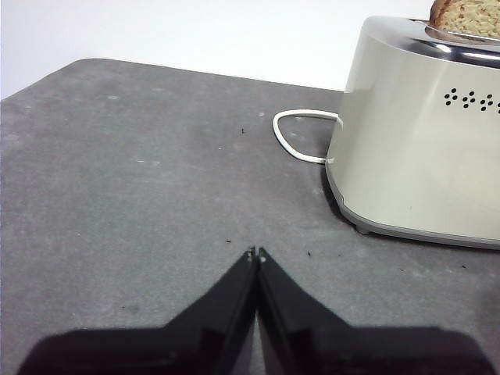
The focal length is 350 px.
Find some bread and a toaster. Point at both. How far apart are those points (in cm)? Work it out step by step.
Bread: at (474, 17), depth ≈ 31.4 cm
Toaster: at (412, 163), depth ≈ 28.6 cm
Gap in the image plane ≈ 14.8 cm
Depth gap = 31.4 - 28.6 = 2.8 cm
Distance = √(gap in the image plane² + depth gap²) = √(14.8² + 2.8²) = 15.1 cm
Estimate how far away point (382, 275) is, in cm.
30.0
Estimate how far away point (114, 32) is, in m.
0.69
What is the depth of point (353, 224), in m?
0.35
